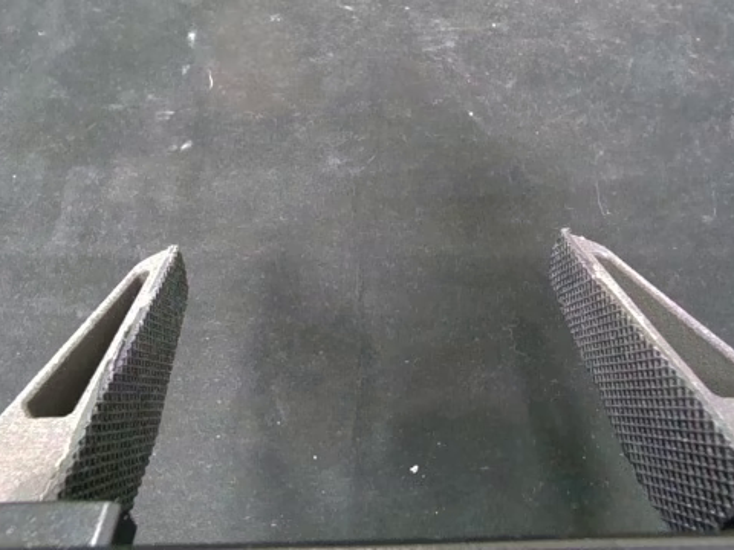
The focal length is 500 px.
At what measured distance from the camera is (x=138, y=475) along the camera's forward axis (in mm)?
90

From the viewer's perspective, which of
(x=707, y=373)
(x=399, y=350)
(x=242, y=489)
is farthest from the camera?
(x=399, y=350)

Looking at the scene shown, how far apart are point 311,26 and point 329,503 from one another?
21.1 centimetres

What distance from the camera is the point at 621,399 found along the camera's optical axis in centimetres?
10.1

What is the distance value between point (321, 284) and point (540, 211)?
3.80 inches

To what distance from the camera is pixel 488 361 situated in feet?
0.615

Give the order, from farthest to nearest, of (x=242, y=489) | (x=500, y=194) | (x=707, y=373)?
1. (x=500, y=194)
2. (x=242, y=489)
3. (x=707, y=373)

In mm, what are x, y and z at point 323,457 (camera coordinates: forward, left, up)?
(171, 15, -63)

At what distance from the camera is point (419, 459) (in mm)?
173

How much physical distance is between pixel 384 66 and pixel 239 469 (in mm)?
185

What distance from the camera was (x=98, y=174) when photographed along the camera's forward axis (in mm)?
201

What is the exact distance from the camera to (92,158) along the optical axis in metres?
0.203

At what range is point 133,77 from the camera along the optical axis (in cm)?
22.0

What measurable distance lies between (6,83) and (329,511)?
0.233m

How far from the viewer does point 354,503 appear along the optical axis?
16.7 cm

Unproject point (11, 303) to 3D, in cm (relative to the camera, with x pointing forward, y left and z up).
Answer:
(17.9, 13.7, -1.1)

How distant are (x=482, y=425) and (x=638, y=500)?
0.188 feet

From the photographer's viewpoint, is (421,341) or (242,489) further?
(421,341)

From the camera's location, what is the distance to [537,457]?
0.177 m

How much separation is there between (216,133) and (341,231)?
72 mm

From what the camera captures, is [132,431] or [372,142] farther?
[372,142]

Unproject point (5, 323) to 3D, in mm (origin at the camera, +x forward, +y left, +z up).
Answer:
(177, 138, -18)
